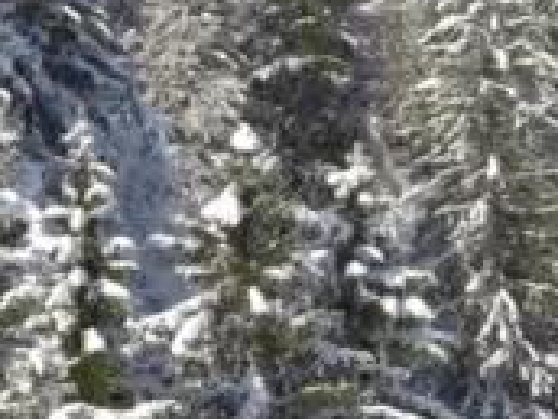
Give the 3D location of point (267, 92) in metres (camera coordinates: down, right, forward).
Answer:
(-2.71, -0.28, 40.09)

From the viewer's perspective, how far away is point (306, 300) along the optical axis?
71.7 feet

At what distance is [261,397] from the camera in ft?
68.9

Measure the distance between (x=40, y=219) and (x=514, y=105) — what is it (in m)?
18.9

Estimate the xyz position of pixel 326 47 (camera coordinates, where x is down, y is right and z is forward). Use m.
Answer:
(-3.78, 1.08, 40.42)

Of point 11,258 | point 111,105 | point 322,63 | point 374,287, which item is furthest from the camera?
point 322,63

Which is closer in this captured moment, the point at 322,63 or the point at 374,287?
the point at 374,287

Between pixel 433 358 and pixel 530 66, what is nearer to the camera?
pixel 433 358

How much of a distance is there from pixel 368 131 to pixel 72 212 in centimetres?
2312

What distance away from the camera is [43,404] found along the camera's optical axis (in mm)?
17785

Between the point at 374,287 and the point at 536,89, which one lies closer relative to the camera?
the point at 374,287

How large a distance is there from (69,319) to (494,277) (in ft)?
57.8

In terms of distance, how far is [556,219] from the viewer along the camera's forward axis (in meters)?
36.3

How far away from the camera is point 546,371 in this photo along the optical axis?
34.9 meters

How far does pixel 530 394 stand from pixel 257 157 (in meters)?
14.8

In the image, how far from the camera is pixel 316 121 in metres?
40.1

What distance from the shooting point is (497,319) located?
34.8m

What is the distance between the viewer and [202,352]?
71.2ft

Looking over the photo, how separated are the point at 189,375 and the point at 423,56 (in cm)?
2669

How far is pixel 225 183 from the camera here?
22.6 metres

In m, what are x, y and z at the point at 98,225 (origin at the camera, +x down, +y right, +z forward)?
(0.18, -2.07, 19.56)

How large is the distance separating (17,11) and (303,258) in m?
12.5

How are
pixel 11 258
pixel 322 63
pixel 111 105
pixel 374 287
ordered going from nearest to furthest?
1. pixel 11 258
2. pixel 374 287
3. pixel 111 105
4. pixel 322 63
